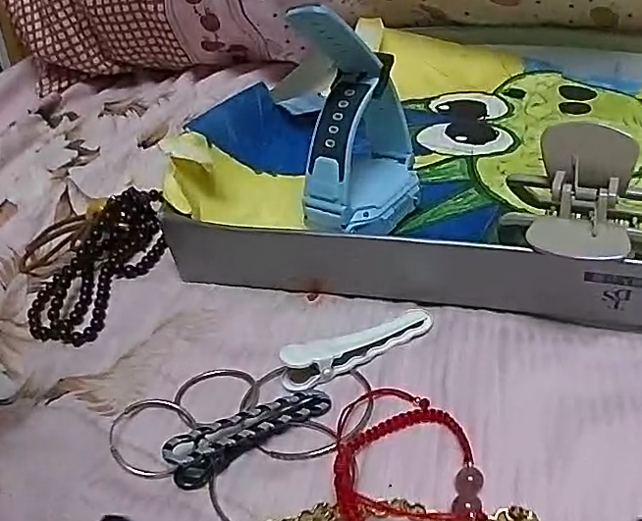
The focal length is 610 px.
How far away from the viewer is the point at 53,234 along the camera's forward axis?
0.32 meters

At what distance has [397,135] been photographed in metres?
0.27

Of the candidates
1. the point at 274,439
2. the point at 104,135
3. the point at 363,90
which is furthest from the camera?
the point at 104,135

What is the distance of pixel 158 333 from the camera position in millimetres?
232

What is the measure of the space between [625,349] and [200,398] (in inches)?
5.74

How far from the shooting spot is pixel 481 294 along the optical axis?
0.681 ft

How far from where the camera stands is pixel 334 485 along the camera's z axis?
162 mm

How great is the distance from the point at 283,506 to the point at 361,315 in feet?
0.28

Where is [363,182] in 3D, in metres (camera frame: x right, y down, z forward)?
(0.018, -0.035, 0.264)

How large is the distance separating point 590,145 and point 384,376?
10.4 centimetres

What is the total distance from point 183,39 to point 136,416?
34.1 centimetres

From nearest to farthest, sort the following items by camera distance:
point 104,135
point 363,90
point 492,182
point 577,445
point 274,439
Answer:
point 577,445
point 274,439
point 363,90
point 492,182
point 104,135

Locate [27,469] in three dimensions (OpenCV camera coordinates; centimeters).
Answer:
(-10.1, 6.6, 17.9)

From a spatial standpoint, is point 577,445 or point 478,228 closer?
point 577,445

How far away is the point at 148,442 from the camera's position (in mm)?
185

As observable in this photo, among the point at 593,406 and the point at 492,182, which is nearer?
the point at 593,406

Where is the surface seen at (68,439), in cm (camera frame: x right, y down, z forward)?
(-8.8, 5.8, 18.9)

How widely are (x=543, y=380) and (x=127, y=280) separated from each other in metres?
0.18

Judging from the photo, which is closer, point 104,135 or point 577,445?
point 577,445

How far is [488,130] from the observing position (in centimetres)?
32.6

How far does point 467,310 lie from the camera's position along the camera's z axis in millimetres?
214

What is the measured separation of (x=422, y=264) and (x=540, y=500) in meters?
0.09

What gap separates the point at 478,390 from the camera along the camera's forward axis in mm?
182
